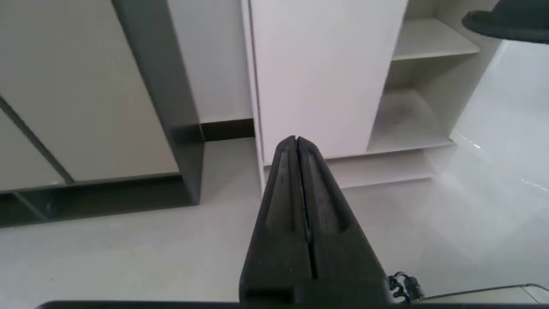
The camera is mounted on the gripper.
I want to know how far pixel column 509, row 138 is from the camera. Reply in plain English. The depth is 570 mm.
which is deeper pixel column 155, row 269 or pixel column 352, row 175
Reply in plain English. Pixel column 352, row 175 is deeper.
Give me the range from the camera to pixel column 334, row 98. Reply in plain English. About 551 mm.
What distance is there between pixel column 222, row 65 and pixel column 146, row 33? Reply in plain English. About 289 mm, straight-line.
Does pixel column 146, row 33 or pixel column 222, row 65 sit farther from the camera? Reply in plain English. Pixel column 222, row 65.
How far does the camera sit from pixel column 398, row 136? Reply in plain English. Maybe 704 mm.
